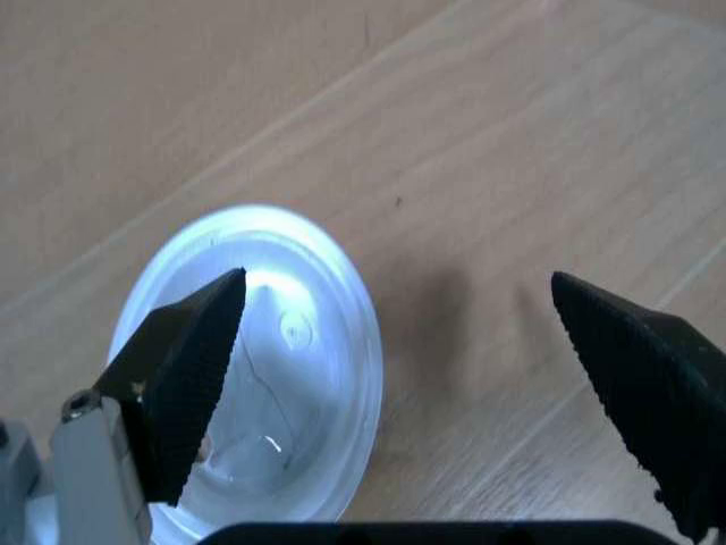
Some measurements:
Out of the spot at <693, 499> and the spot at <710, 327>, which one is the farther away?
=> spot at <710, 327>
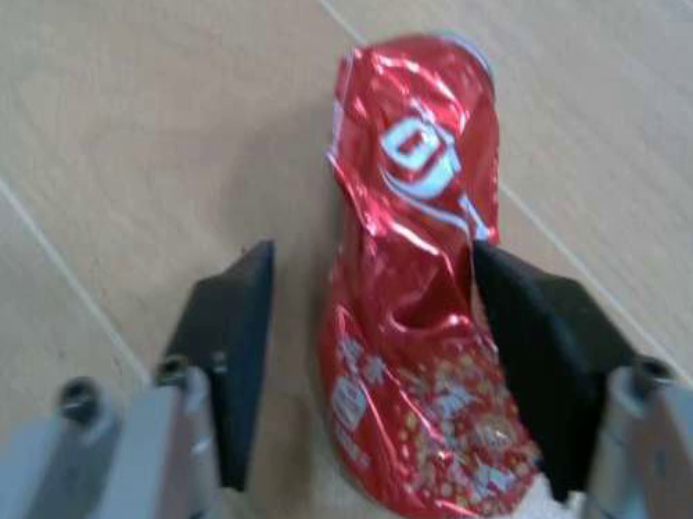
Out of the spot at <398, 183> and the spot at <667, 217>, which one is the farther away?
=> spot at <667, 217>
